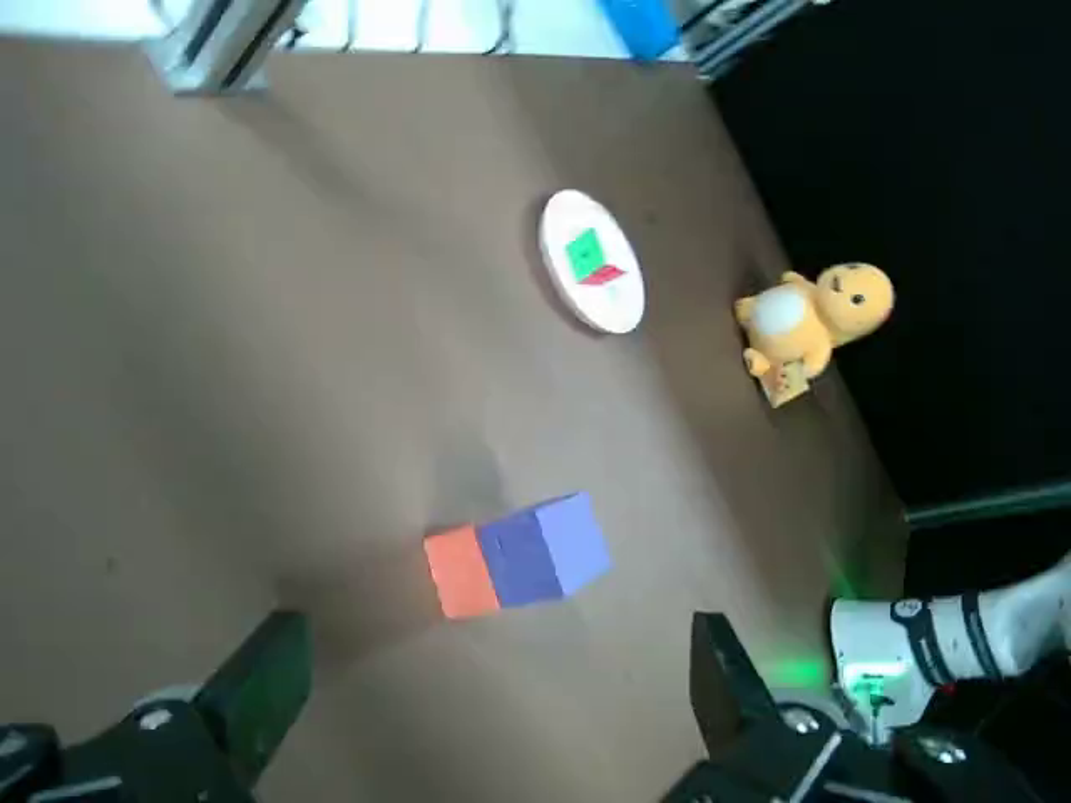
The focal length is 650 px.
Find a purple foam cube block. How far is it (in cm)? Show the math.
Location: (571, 531)
Edge pixels: (560, 499), (587, 581)
Span in the image = sqrt((587 - 560)^2 + (581 - 499)^2) = 86 px
Actual span ≈ 5.8 cm
Distance = focal length * actual span / span in the image = 650 * 5.8 / 86 = 43.8 cm
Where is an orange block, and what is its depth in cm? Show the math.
Location: (456, 556)
Edge pixels: (446, 531), (473, 615)
Span in the image = sqrt((473 - 446)^2 + (615 - 531)^2) = 88 px
Actual span ≈ 6.5 cm
Distance = focal length * actual span / span in the image = 650 * 6.5 / 88 = 48.0 cm
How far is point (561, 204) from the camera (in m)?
0.762
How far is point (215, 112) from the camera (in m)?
0.475
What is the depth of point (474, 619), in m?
0.510
